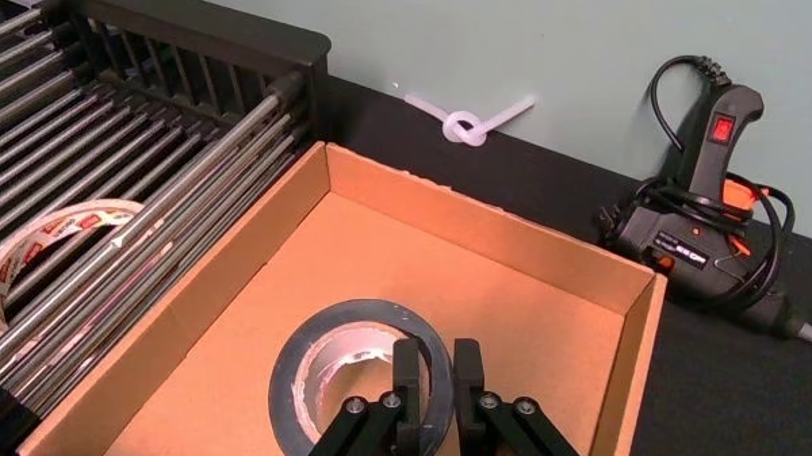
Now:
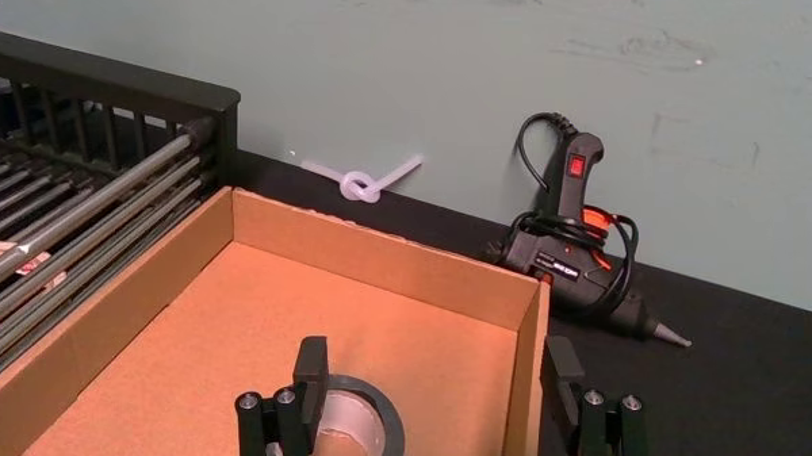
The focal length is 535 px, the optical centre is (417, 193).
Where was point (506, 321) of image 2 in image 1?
[612, 304]
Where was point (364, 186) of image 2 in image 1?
[469, 127]
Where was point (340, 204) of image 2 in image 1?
[441, 147]
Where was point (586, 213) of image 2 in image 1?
[727, 185]
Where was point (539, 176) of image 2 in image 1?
[671, 131]
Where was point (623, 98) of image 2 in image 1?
[801, 40]
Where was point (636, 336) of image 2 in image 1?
[773, 334]
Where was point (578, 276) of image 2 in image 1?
[706, 263]
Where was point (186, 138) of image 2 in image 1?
[274, 99]
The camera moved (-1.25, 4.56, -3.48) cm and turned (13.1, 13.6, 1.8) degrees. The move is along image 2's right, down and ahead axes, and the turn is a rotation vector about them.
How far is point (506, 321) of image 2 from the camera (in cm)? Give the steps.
Same point in image 1: (612, 304)
Lens distortion: small
Corrected for the turn = (612, 304) rotated by (-13.1, -13.6, -1.8) degrees = (491, 425)
Shift in y = 425 - 321 = 104 px
Pixels from centre = 425 - 193 = 232 px
Depth = (focal length * move down - pixels from centre * move ahead) / shift = (535 * 4.56 - 232 * (-3.48)) / 104 = (2439.6 - (-807.36)) / 104 = 3246.96 / 104 = 31.2 cm
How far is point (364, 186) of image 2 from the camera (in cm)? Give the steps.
Same point in image 1: (469, 127)
Lens distortion: small
Corrected for the turn = (469, 127) rotated by (-13.1, -13.6, -1.8) degrees = (341, 251)
Shift in y = 251 - 186 = 65 px
Pixels from centre = 251 - 193 = 58 px
Depth = (focal length * move down - pixels from centre * move ahead) / shift = (535 * 4.56 - 58 * (-3.48)) / 65 = (2439.6 - (-201.84)) / 65 = 2641.44 / 65 = 40.6 cm
